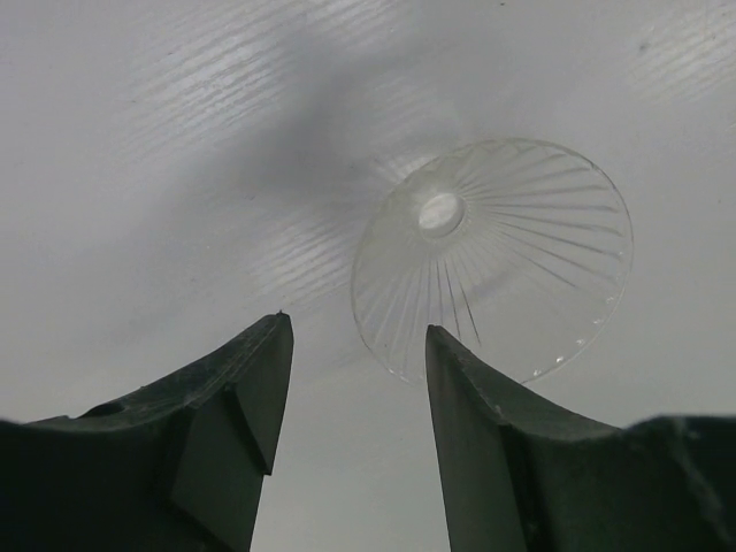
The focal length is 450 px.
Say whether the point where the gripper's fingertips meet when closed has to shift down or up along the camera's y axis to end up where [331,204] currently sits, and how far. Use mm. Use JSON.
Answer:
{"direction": "up", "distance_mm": 52}

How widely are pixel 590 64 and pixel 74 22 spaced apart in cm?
21.3

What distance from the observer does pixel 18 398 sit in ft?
0.778

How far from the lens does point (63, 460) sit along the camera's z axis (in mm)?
43

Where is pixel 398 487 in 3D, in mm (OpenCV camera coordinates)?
(17, 140, 304)

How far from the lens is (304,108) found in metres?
0.192

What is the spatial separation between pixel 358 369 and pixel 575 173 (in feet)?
0.505

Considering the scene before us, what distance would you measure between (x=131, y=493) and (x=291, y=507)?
0.911 ft

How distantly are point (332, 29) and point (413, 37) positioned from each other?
0.033 meters

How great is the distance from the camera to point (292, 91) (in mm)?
189

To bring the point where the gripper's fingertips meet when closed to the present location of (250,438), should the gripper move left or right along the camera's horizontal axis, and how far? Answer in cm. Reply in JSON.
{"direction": "left", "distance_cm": 2.1}

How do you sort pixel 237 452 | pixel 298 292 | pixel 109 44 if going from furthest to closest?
pixel 298 292
pixel 109 44
pixel 237 452

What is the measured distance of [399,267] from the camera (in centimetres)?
23.1

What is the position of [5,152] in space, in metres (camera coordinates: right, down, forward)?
(-0.153, -0.053, 0.185)

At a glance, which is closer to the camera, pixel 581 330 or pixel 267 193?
pixel 267 193

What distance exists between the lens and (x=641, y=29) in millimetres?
195

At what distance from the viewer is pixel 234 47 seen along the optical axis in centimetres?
17.9

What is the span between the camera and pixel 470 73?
0.194 m

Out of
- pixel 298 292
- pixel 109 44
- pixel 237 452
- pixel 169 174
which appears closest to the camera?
pixel 237 452

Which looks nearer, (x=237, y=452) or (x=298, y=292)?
(x=237, y=452)

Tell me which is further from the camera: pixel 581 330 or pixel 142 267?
pixel 581 330

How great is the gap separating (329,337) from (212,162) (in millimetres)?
106

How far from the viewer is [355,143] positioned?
20.1 cm

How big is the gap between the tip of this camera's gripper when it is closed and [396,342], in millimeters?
105

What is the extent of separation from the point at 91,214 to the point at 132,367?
0.085 meters

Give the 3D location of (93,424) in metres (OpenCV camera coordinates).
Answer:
(-0.040, 0.021, 0.063)

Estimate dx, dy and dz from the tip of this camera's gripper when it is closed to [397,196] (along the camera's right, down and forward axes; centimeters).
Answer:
(1.6, -5.6, 6.5)
